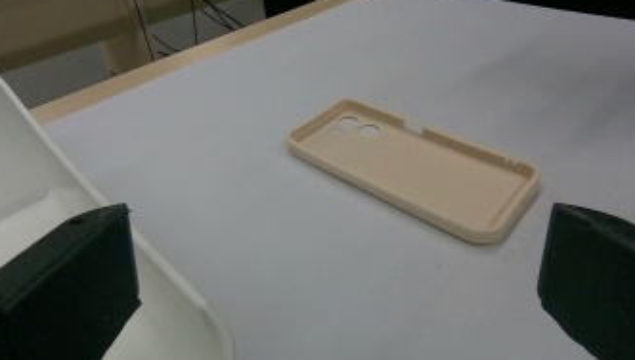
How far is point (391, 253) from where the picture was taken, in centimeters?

about 24.3 centimetres

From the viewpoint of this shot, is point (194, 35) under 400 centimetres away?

yes

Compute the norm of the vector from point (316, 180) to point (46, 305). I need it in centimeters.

about 24.3 centimetres

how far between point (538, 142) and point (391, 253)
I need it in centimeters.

about 16.6 centimetres

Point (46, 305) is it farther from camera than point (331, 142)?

no

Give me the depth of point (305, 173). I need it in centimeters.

about 30.7 centimetres

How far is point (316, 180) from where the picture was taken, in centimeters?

about 29.8 centimetres

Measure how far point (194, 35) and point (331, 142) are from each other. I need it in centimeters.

about 171.7 centimetres

